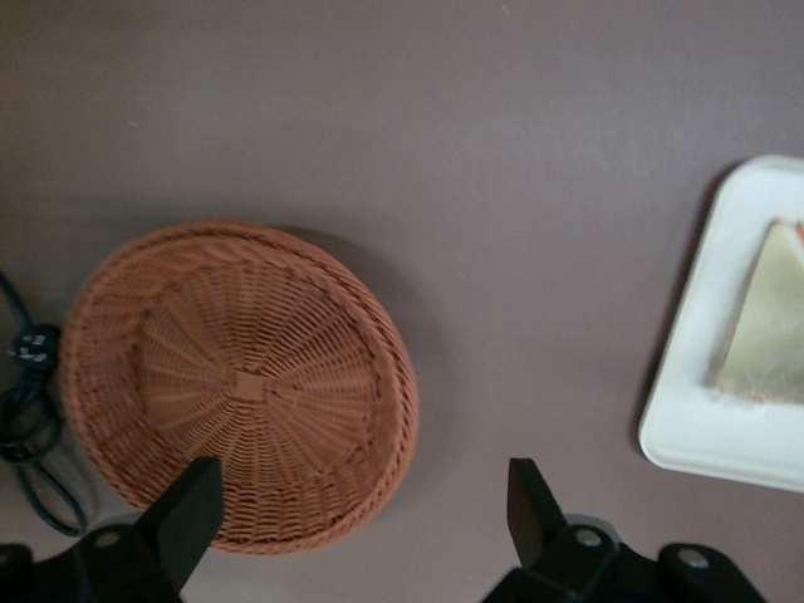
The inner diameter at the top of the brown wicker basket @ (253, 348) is 27.3 cm.
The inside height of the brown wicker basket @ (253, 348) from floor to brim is 4.7 cm.
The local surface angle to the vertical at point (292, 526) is 34 degrees.
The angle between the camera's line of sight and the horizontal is 74 degrees.
